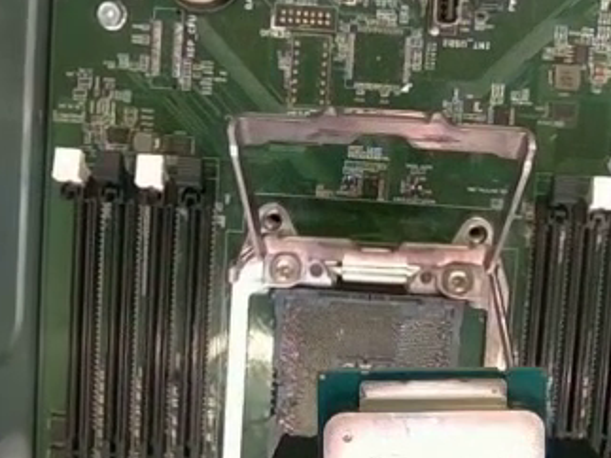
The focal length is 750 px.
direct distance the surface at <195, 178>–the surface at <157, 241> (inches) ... 1.0
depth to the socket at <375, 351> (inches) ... 8.2
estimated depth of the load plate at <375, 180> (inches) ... 8.1
